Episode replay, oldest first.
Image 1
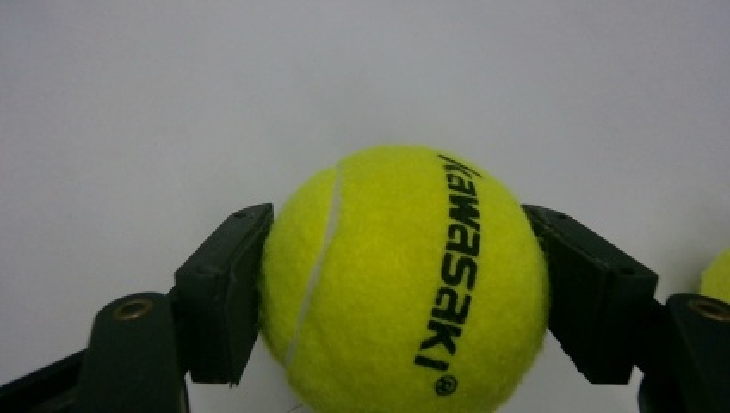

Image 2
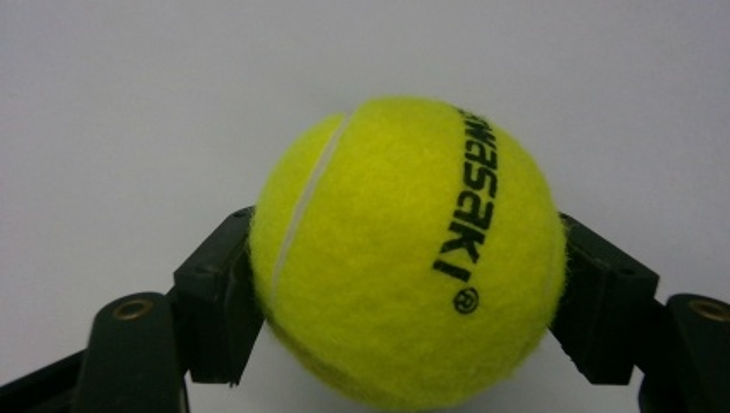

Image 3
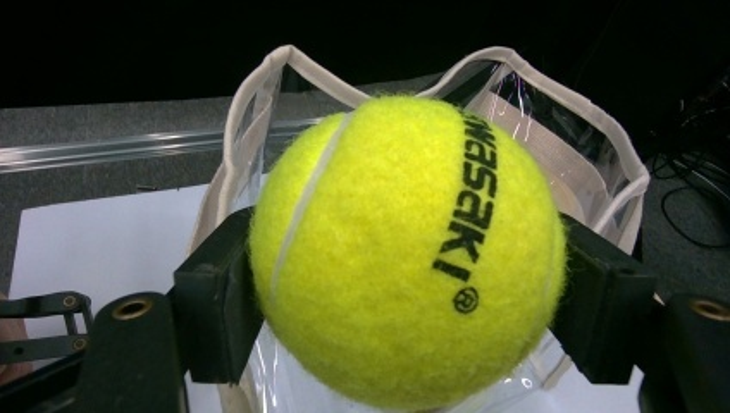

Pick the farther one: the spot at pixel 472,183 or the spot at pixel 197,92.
The spot at pixel 197,92
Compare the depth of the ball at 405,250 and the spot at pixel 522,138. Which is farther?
The spot at pixel 522,138
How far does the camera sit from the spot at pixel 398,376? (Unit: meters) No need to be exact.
Approx. 0.07 metres
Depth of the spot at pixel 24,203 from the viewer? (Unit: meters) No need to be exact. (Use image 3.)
Approx. 1.07 metres
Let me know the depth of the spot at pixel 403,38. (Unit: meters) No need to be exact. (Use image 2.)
Approx. 0.18 metres
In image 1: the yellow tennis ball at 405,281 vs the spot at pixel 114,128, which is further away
The spot at pixel 114,128
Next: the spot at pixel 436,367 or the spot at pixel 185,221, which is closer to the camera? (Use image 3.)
The spot at pixel 436,367
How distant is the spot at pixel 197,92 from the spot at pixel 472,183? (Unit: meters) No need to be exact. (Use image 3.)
Approx. 1.20 metres
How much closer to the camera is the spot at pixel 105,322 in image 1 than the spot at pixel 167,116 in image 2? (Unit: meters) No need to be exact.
0.11 metres
